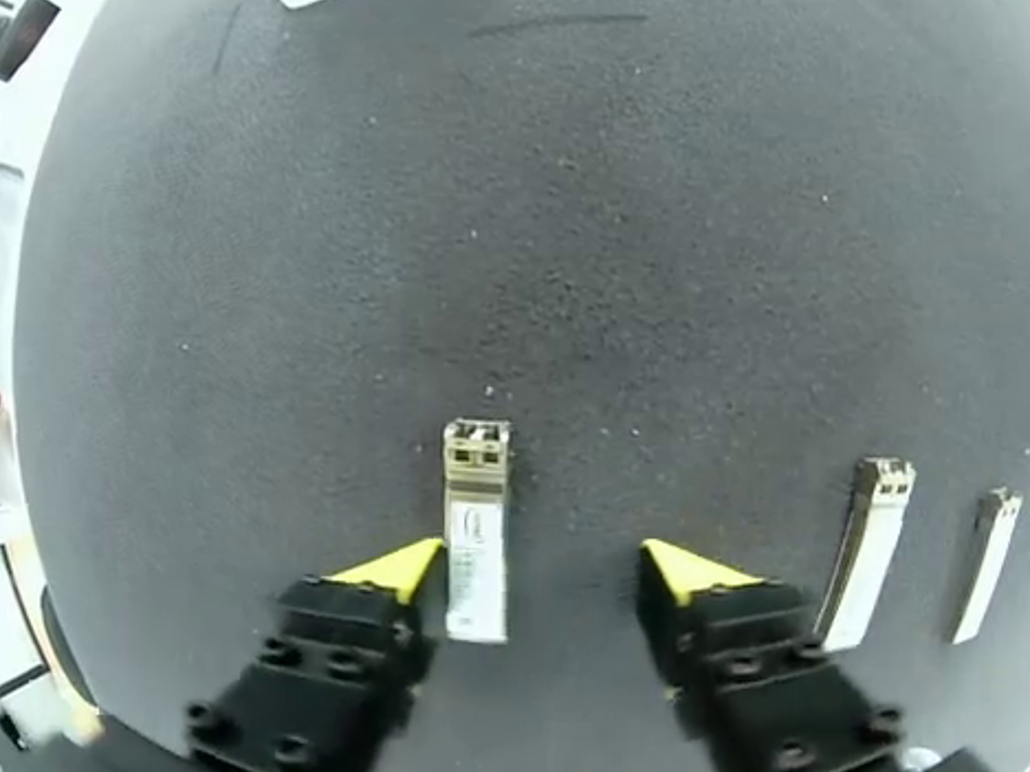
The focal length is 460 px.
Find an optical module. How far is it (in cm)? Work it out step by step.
Location: (476, 535)
Edge pixels: (445, 531), (505, 531)
Size in pixels = 505 − 445 = 60 px
True size ≈ 1.4 cm
Depth = focal length × true size / size in pixels = 460 × 1.4 / 60 = 10.7 cm
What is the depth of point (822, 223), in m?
0.104
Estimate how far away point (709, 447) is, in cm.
10.5
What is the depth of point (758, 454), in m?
0.105
